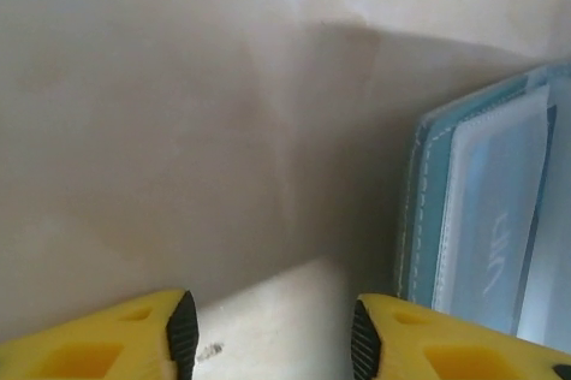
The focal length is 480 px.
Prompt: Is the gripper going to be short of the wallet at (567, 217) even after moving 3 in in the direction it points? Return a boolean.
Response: false

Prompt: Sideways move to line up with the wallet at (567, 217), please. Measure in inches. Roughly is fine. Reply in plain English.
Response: Measured sideways from the fingers, the position of the wallet at (567, 217) is 3 in right.

